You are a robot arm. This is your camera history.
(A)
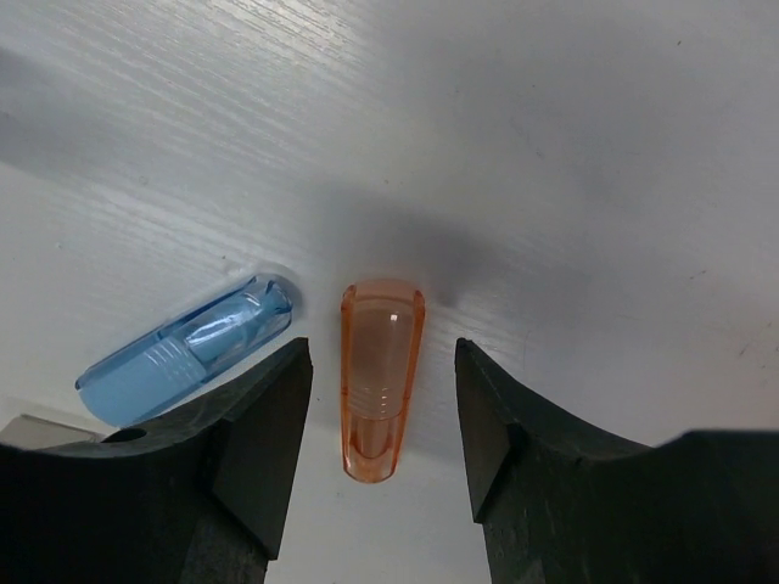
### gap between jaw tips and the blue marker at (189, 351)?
0.06m.

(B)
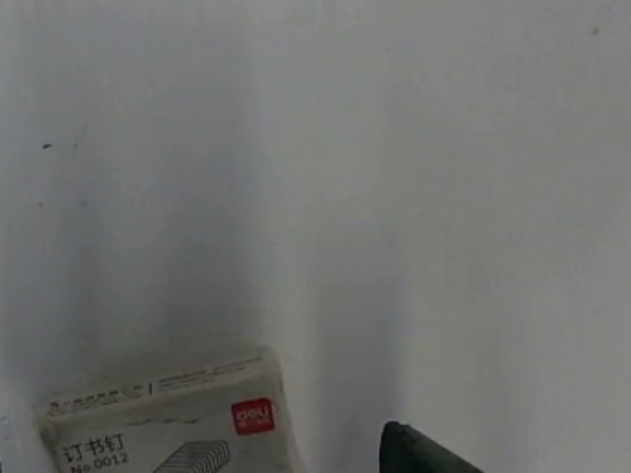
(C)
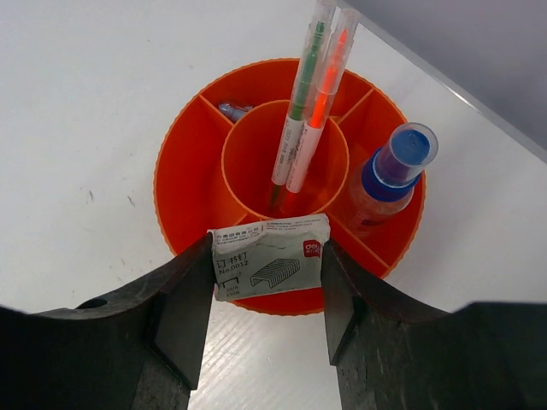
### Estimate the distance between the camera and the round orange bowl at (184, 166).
0.21m.

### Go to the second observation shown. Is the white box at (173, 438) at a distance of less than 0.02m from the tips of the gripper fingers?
Yes.

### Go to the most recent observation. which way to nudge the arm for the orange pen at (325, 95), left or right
Right.

